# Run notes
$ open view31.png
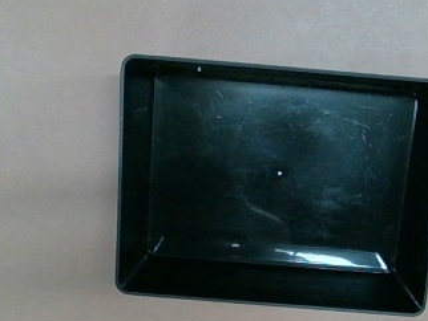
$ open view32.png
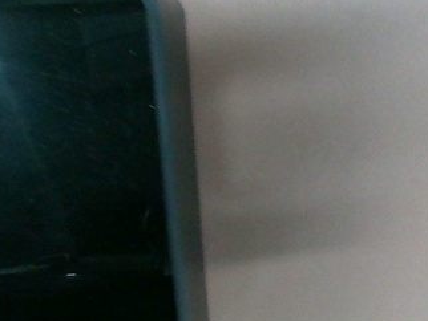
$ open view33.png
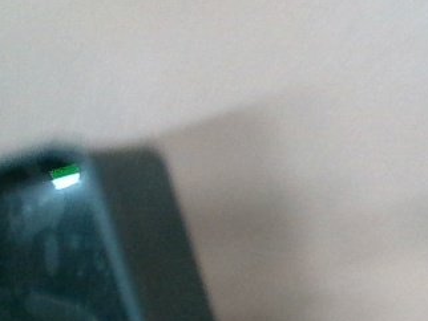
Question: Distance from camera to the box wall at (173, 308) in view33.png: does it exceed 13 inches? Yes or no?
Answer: no

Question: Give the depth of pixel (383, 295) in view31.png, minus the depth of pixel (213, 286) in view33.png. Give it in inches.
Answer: 10 inches

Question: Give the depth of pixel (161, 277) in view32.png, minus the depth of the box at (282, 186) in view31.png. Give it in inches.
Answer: -10 inches

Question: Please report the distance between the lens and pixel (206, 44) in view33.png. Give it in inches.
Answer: about 11 inches

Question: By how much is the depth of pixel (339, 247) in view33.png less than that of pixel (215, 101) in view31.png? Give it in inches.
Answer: 13 inches

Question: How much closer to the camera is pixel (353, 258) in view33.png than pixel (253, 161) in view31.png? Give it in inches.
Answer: 13 inches

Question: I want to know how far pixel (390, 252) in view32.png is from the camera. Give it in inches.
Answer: about 12 inches

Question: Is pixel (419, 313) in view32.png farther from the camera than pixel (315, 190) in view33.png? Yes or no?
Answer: yes

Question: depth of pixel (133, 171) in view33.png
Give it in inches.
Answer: about 10 inches

